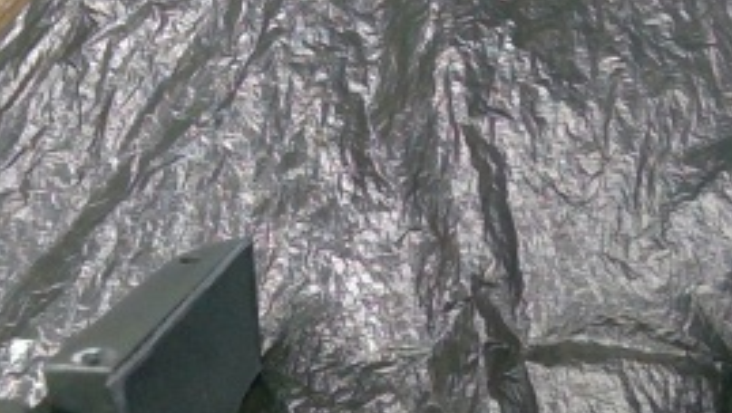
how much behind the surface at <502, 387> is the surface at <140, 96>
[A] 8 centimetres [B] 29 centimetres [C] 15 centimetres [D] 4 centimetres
D
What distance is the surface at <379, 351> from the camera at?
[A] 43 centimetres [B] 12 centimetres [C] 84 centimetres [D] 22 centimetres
B
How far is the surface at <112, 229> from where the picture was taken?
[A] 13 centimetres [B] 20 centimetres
A
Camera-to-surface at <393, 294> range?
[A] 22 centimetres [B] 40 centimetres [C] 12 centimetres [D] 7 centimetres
C
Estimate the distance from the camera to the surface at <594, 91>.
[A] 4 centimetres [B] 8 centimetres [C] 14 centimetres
C
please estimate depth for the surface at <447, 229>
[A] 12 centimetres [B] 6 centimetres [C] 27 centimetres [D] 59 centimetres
A
